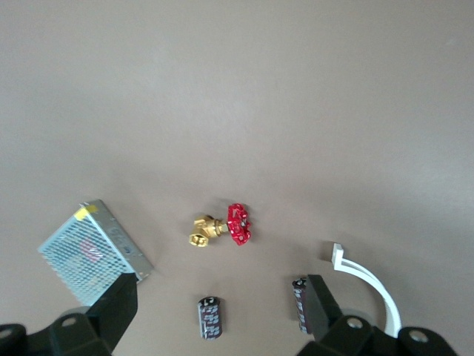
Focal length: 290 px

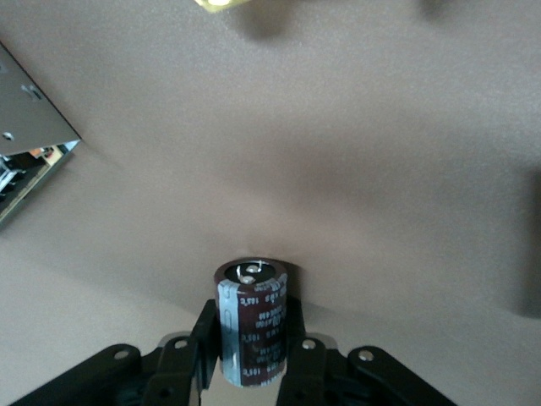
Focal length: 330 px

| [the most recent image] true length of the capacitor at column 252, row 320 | 5.3 centimetres |
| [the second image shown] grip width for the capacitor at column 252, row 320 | 2.7 centimetres |
